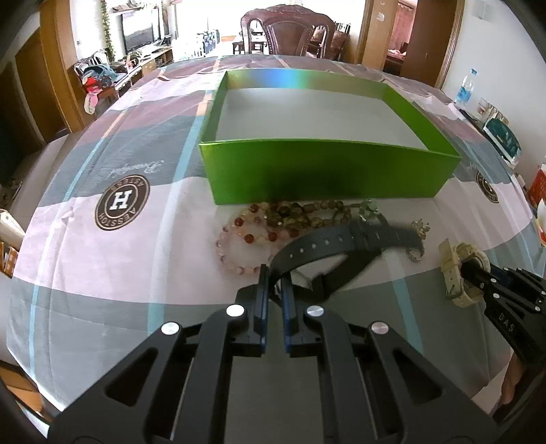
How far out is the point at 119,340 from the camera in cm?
11.6

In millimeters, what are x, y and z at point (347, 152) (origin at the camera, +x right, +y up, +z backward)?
(60, 51, -156)

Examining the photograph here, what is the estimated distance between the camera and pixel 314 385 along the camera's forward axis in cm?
11.2

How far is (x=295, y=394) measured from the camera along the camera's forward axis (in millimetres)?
108

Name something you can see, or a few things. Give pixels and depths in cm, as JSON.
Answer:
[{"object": "black watch", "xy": [328, 244], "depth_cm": 8.9}, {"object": "empty box", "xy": [324, 171], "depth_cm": 17.3}]

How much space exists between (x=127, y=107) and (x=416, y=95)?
2.774 feet

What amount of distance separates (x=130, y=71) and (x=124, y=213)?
3514 mm

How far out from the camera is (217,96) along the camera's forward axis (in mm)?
205

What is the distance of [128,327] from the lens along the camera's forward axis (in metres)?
0.12

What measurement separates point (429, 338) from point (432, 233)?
12.0cm

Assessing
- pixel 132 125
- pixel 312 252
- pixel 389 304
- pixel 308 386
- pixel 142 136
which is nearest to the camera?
pixel 312 252

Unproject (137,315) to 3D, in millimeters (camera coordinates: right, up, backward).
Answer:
(-112, -82, -132)

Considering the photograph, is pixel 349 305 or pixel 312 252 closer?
pixel 312 252

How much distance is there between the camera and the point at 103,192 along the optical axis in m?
0.21

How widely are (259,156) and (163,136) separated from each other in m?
0.21

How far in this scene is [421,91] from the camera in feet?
1.80

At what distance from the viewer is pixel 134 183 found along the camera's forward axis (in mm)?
215

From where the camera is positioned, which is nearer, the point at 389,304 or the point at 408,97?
the point at 389,304
